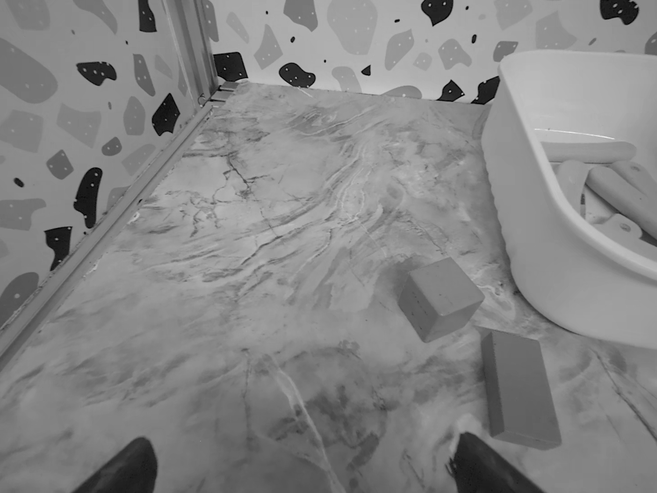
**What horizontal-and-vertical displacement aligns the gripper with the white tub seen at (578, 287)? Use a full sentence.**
Move 0.137 m to the right and 0.016 m up to align with the white tub seen at (578, 287).

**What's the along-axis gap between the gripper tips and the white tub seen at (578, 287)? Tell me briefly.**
0.071 m forward.

